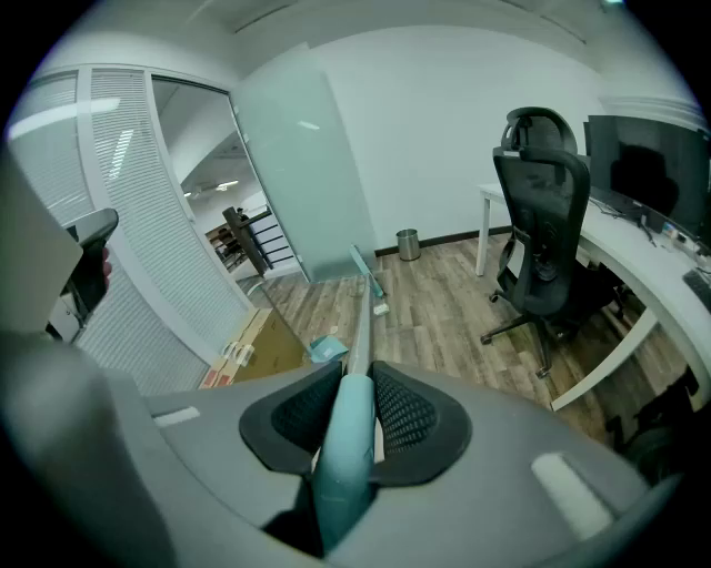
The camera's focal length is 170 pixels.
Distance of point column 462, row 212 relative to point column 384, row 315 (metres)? 1.473 metres
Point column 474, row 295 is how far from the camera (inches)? 44.9 inches
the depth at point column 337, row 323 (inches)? 53.0 inches
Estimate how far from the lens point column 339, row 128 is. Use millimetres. 1145 millimetres
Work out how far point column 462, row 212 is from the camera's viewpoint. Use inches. 64.4 inches
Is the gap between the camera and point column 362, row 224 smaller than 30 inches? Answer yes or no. No
